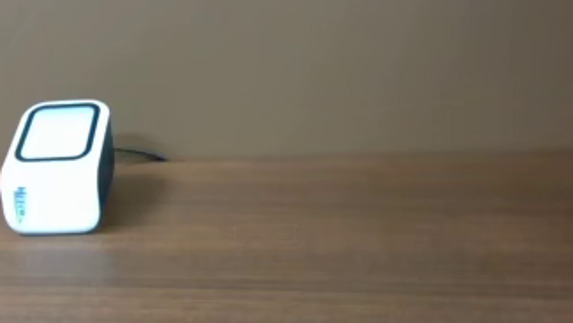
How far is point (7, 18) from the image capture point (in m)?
0.553

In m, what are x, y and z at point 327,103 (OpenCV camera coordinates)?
(0.039, -0.060, 0.613)

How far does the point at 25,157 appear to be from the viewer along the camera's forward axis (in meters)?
0.481

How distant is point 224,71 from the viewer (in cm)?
59.1

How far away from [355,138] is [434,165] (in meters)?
0.083

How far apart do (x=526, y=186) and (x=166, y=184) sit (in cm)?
34.1

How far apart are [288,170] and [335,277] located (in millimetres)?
190

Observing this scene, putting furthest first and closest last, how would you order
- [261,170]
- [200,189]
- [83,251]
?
[261,170] → [200,189] → [83,251]

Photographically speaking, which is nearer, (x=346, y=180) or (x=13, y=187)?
(x=13, y=187)

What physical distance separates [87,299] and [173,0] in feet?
1.002

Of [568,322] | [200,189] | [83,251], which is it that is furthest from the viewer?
[200,189]

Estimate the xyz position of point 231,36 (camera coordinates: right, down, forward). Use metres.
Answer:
(-0.057, -0.126, 0.577)

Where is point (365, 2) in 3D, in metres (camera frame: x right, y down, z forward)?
(0.073, -0.152, 0.572)

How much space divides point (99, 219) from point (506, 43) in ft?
1.388

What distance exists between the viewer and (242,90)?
60.2cm

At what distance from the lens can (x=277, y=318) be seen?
1.285ft

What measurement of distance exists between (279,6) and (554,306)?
0.345 metres

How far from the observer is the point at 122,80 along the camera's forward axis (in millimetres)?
589

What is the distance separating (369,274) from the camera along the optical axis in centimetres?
44.2

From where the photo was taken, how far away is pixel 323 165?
0.615 m

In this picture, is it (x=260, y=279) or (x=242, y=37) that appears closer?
(x=260, y=279)

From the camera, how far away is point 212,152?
24.78 inches

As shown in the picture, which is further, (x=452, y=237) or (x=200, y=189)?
(x=200, y=189)
